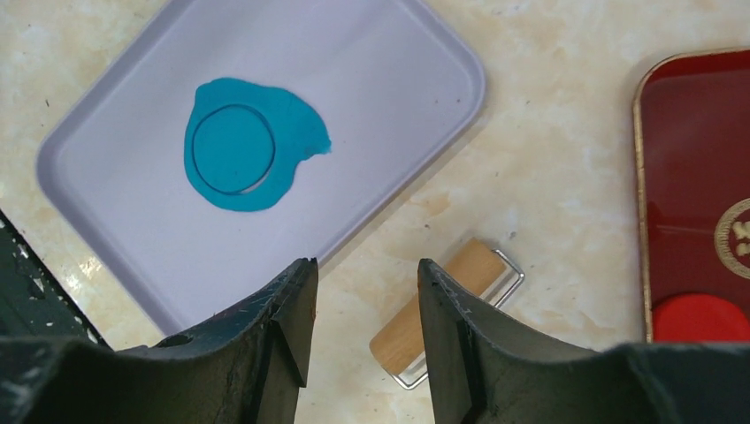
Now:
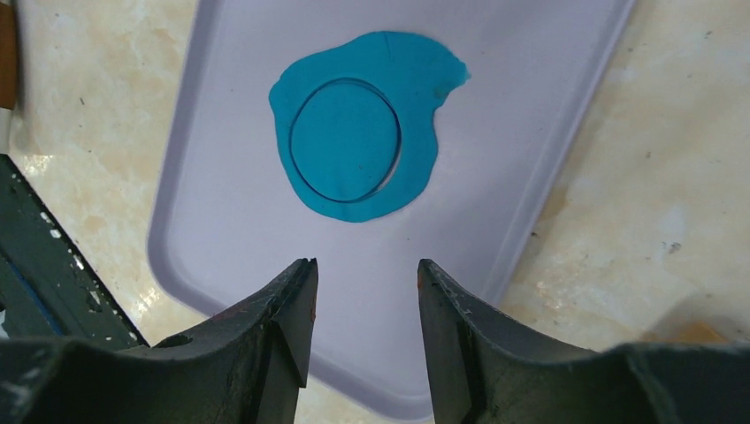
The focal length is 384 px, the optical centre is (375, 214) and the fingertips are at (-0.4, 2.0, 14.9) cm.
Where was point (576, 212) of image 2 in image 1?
[455, 210]
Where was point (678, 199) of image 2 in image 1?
[514, 203]
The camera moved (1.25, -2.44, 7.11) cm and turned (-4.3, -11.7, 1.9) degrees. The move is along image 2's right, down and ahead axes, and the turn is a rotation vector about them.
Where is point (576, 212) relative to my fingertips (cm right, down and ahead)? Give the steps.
Match in image 1: (455, 210)
Lens distortion: small
Corrected for the turn = (455, 210) rotated by (4.3, 11.7, -1.9) degrees = (542, 176)
Parallax in y = 176 - 212 = -36 px
Pixels from centre = 176 - 214 = -38 px
Depth = (focal length * move down - pixels from centre * move ahead) / parallax = (384 * (-2.44) - (-38) * 7.11) / (-36) = (-936.96 - (-270.18)) / (-36) = -666.78 / (-36) = 18.5 cm
Right of the camera = (x - centre x) * depth / focal length = (576 - 375) * 18.5 / 384 = 9.7 cm
Down from the camera = (y - centre y) * depth / focal length = (212 - 214) * 18.5 / 384 = -0.1 cm
Offset = (right, down, depth) - fingertips = (9.7, -0.1, 18.5) - (-0.4, 2.0, 14.9) = (10.1, -2.1, 3.6) cm
Would the fingertips close on that exact spot? no
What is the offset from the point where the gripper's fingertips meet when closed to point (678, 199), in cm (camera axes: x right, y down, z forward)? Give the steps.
Match in image 1: (514, 203)
Lens distortion: small
Corrected for the turn = (514, 203) rotated by (4.3, 11.7, -1.9) degrees = (611, 165)
Parallax in x = 611 - 678 = -67 px
Pixels from centre = 611 - 375 = 236 px
Depth = (focal length * move right - pixels from centre * move ahead) / parallax = (384 * 1.25 - 236 * 7.11) / (-67) = (480 - 1677.96) / (-67) = -1197.96 / (-67) = 17.9 cm
Right of the camera ≈ 14.4 cm
Down from the camera ≈ -0.7 cm
Offset = (right, down, depth) - fingertips = (14.4, -0.7, 17.9) - (-0.4, 2.0, 14.9) = (14.8, -2.7, 3.0) cm
Would the fingertips close on that exact spot? no
